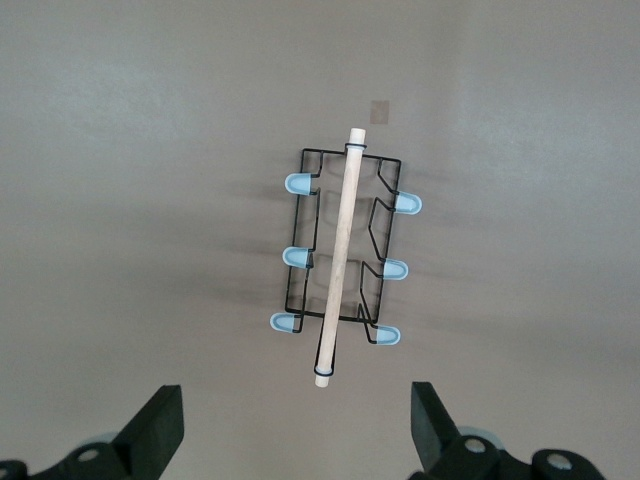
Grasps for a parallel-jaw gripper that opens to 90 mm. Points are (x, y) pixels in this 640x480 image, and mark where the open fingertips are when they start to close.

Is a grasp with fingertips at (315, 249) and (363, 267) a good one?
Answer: Yes

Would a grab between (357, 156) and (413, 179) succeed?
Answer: No

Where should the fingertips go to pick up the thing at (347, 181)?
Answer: [[322, 256], [357, 260]]

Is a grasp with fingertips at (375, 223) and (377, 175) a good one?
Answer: No

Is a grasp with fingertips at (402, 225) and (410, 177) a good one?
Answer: Yes

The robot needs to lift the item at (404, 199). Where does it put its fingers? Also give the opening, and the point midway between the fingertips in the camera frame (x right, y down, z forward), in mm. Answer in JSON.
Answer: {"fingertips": [[401, 220], [404, 180]], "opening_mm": 41, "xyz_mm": [83, -45, 402]}

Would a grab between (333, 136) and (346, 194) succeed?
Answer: No

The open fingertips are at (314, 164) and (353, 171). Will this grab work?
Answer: No

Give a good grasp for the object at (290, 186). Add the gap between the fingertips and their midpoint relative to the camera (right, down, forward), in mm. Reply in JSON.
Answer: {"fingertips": [[301, 162], [301, 202]], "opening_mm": 41, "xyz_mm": [-22, -63, 399]}

